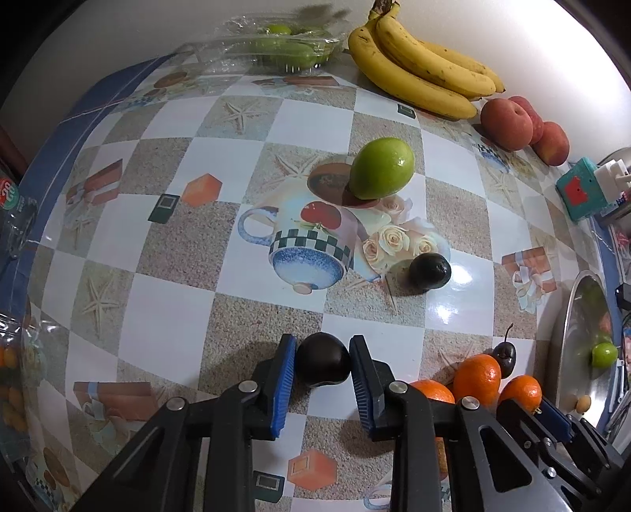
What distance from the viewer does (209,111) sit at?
17.4 centimetres

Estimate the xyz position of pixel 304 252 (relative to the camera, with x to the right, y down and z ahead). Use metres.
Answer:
(-0.009, -0.015, 0.150)

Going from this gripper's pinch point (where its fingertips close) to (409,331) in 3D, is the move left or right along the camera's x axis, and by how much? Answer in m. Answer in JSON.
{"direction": "right", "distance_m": 0.058}

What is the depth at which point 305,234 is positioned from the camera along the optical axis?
0.503 ft

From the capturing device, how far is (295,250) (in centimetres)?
15.0

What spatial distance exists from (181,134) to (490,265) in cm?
29.1

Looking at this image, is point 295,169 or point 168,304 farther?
point 295,169

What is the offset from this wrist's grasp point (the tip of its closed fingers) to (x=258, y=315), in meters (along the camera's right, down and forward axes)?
(-0.036, -0.012, 0.007)

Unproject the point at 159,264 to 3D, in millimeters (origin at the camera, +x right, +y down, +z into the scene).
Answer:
(-108, -9, 138)

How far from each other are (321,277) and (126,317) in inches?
5.46

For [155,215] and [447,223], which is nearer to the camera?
[155,215]

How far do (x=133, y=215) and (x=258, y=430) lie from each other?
0.179 m

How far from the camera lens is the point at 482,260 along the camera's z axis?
16.3 centimetres

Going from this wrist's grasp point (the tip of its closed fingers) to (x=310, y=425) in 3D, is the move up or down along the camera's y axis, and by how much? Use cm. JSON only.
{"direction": "down", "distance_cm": 5.3}

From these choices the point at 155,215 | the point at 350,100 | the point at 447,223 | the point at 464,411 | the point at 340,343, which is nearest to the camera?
the point at 464,411

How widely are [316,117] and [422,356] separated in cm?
21.0

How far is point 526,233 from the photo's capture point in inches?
7.00

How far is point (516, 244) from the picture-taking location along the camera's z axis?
17.2 centimetres

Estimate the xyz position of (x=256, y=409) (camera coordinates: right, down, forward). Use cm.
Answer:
(-2.1, 4.4, 7.0)

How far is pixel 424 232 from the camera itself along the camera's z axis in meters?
0.163

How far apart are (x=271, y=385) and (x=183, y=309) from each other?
8.9cm

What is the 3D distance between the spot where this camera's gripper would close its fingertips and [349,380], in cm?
3.1

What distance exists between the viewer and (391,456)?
0.120 meters

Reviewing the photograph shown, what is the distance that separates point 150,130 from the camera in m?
0.164

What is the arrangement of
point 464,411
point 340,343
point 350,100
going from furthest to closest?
point 350,100, point 340,343, point 464,411

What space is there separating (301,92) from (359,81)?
8.2 centimetres

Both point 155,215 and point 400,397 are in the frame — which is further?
point 155,215
